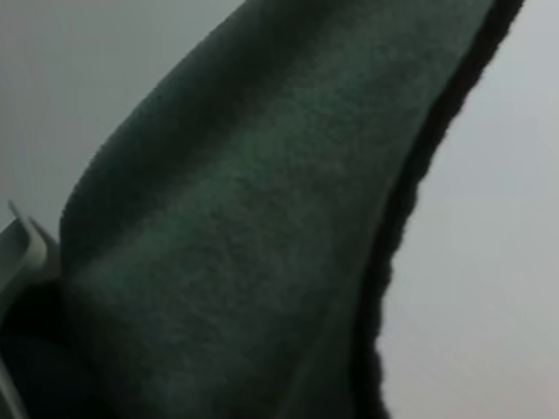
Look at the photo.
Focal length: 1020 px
The depth of pixel (x=532, y=125) is 25 inches.
As far as I can tell, pixel (x=61, y=382) is 13 inches from the camera.
The distance of pixel (x=532, y=125) from pixel (x=151, y=10) is about 11 inches.
Measured from the camera, pixel (x=424, y=262) is 25 inches away.
The camera depth at pixel (x=554, y=92) is 26 inches.
The distance of pixel (x=102, y=29) from pixel (x=41, y=22) is about 2 inches.
